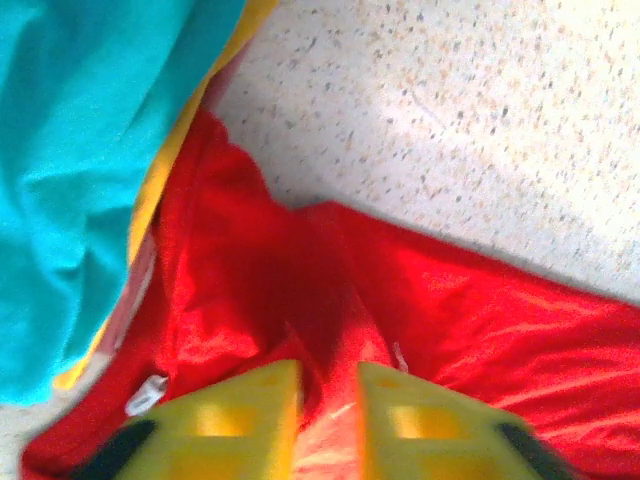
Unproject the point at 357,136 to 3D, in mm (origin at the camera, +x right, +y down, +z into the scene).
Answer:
(19, -51, 195)

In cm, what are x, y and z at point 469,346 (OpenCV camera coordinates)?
(9.2, 6.6, 23.9)

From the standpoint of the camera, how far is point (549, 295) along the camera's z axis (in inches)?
9.48

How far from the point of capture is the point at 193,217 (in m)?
0.160

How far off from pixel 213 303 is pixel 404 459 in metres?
0.136

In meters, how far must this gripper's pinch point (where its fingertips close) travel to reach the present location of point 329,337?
0.091

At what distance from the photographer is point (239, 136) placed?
182 millimetres

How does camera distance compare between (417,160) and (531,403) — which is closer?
(417,160)

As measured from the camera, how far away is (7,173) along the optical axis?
97 mm

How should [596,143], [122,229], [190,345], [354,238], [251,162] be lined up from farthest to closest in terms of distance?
[596,143]
[354,238]
[190,345]
[251,162]
[122,229]

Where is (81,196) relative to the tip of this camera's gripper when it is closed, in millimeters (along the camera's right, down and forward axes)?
(-68, -46, 15)

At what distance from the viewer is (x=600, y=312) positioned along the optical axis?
0.256 metres

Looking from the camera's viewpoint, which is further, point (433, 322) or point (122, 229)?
point (433, 322)

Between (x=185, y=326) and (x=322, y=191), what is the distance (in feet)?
0.304

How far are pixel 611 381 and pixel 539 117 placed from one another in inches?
7.83

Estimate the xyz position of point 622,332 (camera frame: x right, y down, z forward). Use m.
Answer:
(0.208, 0.064, 0.264)

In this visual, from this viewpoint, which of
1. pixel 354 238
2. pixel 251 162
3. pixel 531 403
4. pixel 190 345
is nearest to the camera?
pixel 251 162

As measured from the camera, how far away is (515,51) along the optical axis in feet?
0.657

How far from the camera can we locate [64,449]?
0.668 feet

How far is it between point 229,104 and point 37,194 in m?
0.097

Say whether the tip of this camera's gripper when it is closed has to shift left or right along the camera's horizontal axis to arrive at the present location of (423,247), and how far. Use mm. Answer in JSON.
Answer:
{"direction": "right", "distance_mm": 56}

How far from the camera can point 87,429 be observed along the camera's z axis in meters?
0.203

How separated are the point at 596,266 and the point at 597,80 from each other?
11.6 centimetres

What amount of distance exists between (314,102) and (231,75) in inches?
1.57

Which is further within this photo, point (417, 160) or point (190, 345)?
point (417, 160)

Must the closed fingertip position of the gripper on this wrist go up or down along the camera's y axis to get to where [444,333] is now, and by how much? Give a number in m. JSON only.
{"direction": "down", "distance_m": 0.022}

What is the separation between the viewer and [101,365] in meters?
0.199
